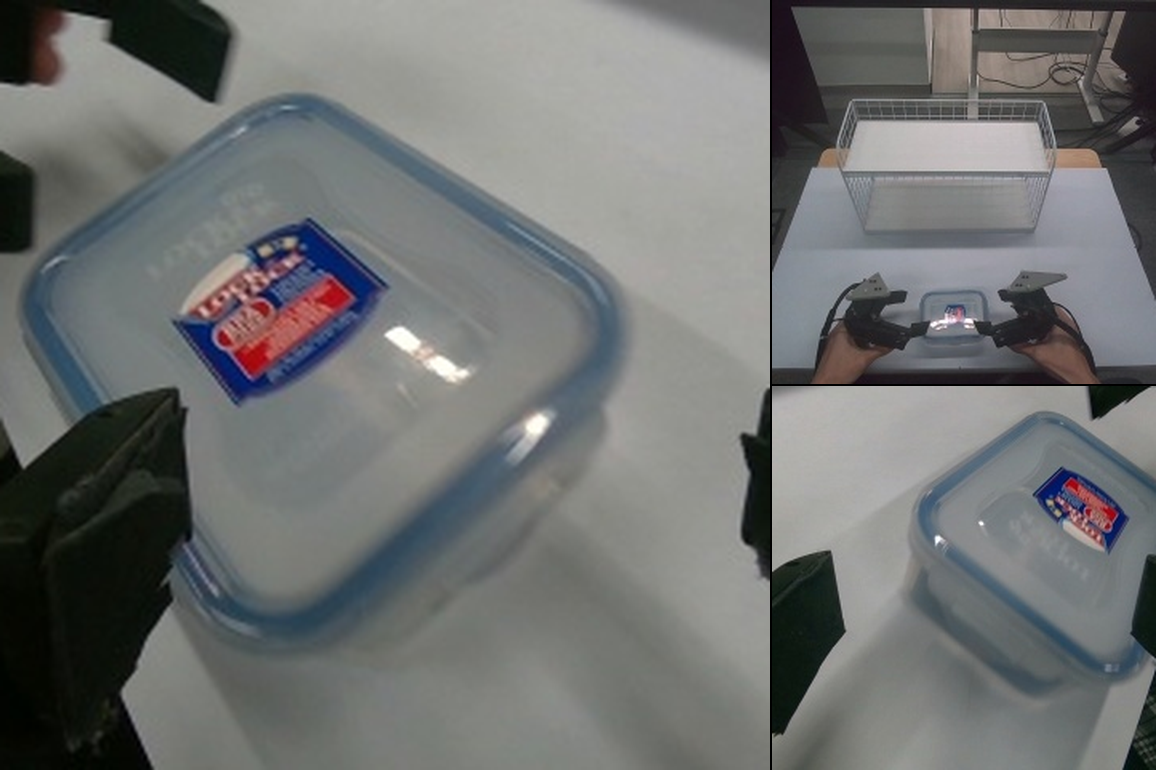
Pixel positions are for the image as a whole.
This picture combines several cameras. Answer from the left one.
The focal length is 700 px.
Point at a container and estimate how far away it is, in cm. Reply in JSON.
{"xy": [322, 351], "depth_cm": 13.2}
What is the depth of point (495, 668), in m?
0.14
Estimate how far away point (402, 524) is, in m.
0.12
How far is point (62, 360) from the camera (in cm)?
15.0
